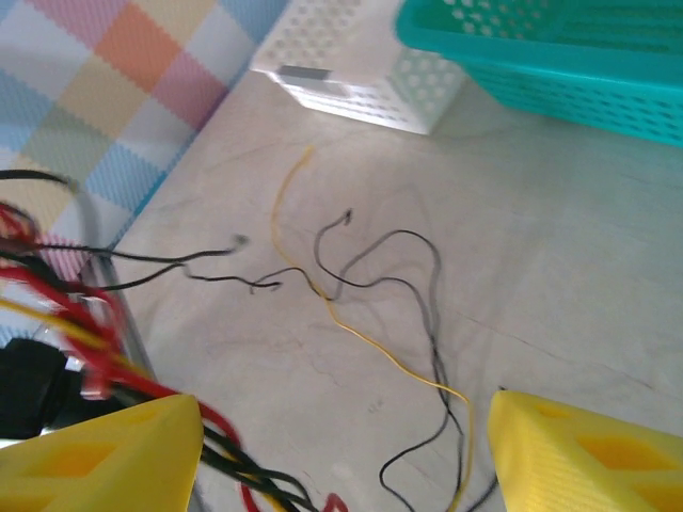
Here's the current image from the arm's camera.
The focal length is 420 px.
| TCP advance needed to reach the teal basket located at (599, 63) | 13.2 centimeters |
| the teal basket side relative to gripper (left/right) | right |
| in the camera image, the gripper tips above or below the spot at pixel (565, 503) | above |
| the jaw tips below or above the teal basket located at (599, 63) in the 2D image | below |
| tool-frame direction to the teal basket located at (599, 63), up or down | up |
